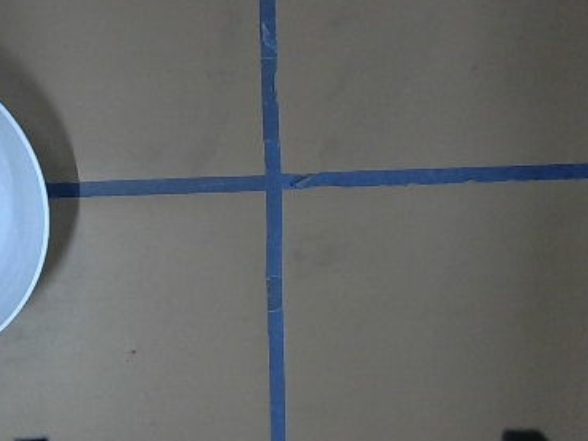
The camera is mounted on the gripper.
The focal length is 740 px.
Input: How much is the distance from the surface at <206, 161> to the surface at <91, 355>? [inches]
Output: 5.9 in
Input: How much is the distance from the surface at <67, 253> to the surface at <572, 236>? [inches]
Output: 12.7 in
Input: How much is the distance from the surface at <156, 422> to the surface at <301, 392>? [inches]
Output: 3.9 in
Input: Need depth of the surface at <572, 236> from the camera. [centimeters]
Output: 48.7 cm
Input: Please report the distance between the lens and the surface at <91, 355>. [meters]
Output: 0.480 m
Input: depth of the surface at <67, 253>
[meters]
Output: 0.463 m
